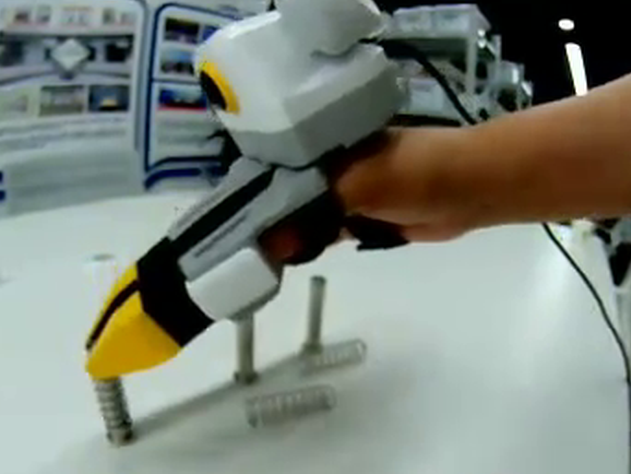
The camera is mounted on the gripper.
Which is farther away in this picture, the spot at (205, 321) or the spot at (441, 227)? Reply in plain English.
I think the spot at (441, 227).

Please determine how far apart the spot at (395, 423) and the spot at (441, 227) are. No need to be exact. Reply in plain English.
That's roughly 5 inches.

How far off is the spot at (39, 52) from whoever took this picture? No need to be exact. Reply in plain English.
60 inches from the camera.

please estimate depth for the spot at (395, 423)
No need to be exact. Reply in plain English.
Close to 8 inches.

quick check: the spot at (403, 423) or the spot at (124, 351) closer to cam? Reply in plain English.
The spot at (124, 351) is the nearer one.

